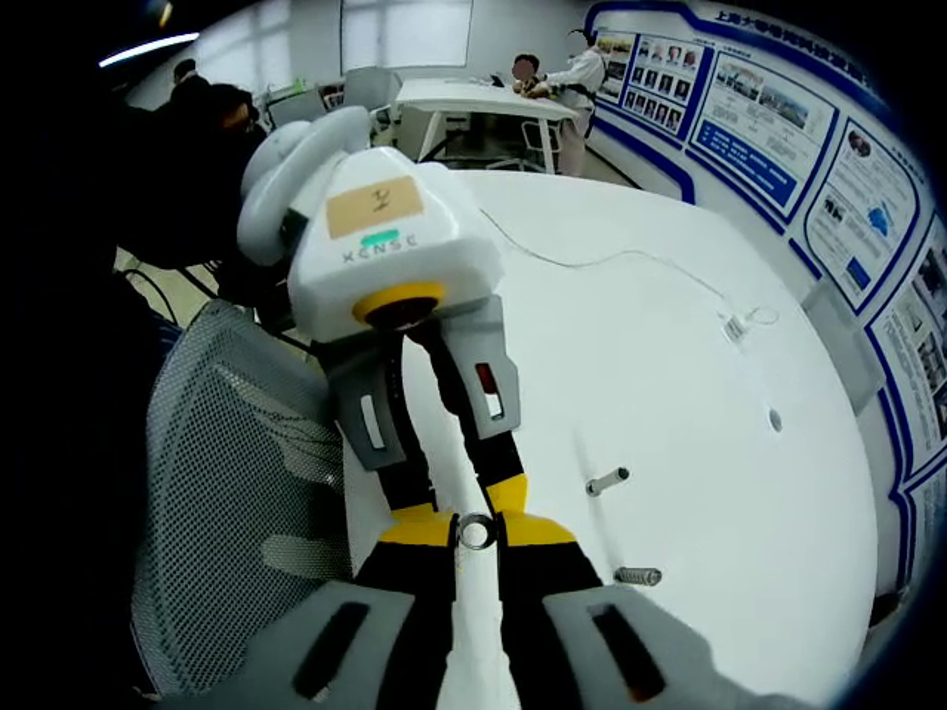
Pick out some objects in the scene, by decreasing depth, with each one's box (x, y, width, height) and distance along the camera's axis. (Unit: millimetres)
- silver metal cylinder: [586, 467, 44, 30]; 251 mm
- silver metal cylinder: [614, 567, 49, 19]; 187 mm

